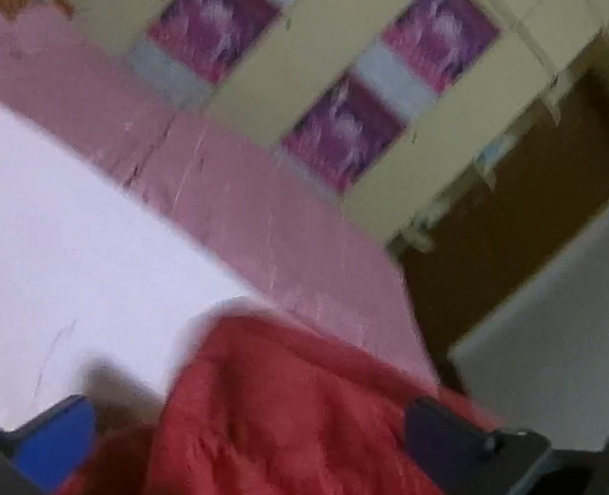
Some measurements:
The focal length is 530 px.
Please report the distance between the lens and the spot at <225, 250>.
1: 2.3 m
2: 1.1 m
2
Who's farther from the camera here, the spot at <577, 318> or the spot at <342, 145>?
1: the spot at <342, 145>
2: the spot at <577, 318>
2
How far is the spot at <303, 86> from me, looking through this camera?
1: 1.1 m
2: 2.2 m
2
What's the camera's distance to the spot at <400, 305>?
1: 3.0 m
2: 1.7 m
2
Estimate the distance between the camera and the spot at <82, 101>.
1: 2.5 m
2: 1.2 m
2
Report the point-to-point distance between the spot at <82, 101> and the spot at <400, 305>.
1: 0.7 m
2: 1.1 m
2
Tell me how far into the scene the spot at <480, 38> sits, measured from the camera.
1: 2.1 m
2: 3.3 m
1
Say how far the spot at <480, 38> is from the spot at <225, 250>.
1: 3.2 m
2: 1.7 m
2
